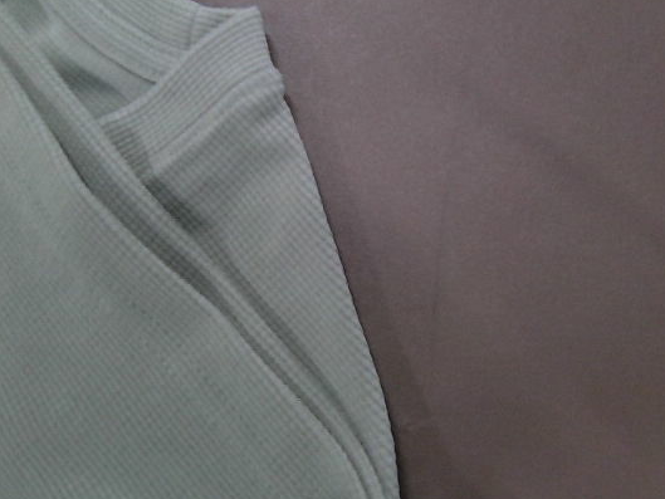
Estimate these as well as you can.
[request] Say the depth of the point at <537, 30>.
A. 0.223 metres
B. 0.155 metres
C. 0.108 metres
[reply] B
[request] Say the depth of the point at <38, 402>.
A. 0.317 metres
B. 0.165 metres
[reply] B
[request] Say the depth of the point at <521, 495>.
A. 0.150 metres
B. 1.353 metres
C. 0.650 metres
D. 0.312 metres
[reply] A
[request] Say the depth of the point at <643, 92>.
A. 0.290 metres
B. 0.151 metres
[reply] B
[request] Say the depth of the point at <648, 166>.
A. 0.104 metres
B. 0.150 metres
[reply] B
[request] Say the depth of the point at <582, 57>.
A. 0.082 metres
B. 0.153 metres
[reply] B
